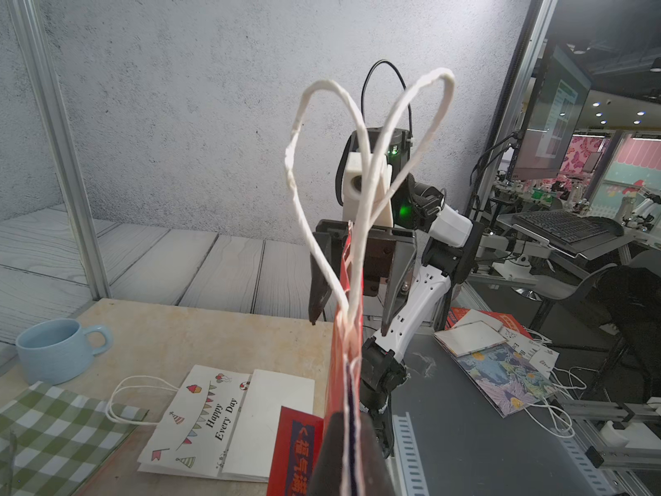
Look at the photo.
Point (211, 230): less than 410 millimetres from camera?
no
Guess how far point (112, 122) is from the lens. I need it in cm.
Looks like 67.2 centimetres.
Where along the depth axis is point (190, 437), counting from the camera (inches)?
Its depth is about 18.9 inches.
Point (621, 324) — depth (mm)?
I'd say 1135 millimetres.
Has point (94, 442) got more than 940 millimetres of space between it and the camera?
no
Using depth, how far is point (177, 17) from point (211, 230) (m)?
I'd say 0.427 metres.
